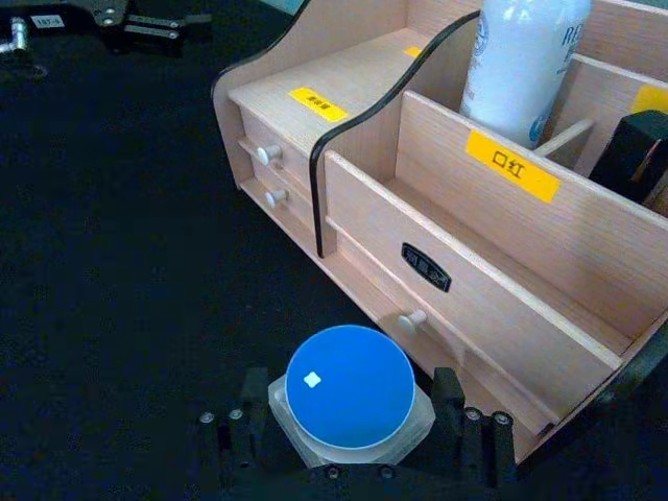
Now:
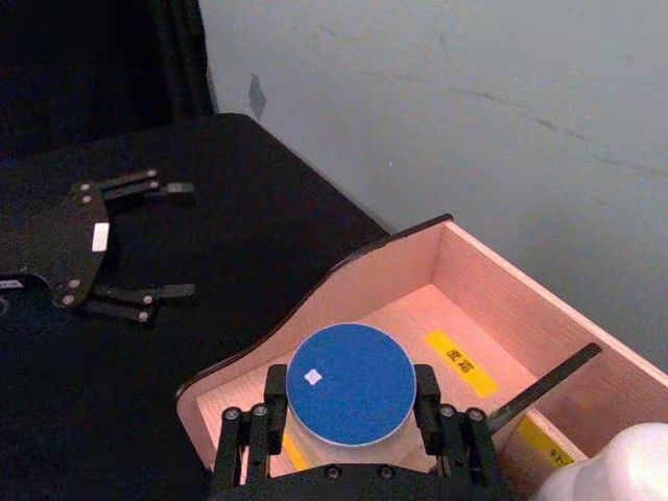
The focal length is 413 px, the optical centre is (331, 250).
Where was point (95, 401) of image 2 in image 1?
[132, 165]
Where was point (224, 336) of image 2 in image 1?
hidden
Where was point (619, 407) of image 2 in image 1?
hidden
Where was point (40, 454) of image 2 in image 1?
[96, 196]
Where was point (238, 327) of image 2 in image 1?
hidden
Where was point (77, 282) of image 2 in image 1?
[113, 11]
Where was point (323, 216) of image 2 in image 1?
hidden
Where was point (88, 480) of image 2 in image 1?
[141, 205]
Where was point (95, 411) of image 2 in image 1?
[134, 170]
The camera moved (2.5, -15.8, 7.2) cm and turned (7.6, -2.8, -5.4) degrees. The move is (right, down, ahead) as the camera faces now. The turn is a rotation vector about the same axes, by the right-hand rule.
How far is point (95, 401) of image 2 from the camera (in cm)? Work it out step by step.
Match in image 1: (132, 165)
Lens distortion: small
Corrected for the turn = (132, 165) rotated by (-7.6, 2.8, 5.4) degrees = (166, 205)
Shift in y = 205 - 401 = -196 px
Pixels from centre = 205 - 250 = -45 px
Depth = (focal length · move down - pixels from centre · move ahead) / shift = (413 · (-15.8) - (-45) · 7.2) / (-196) = (-6525.4 - (-324)) / (-196) = -6201.4 / (-196) = 31.6 cm
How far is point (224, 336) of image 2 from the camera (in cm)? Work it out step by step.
Match in image 1: hidden, so can't triangulate
Estimated depth ≈ 36.2 cm
